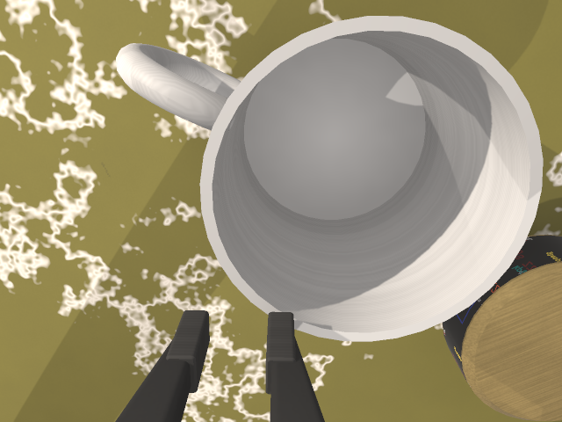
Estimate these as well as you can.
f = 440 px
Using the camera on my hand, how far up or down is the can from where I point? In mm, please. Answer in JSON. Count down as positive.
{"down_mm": 44}
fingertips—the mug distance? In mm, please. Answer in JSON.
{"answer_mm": 102}
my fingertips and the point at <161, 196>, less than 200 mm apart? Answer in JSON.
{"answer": true}
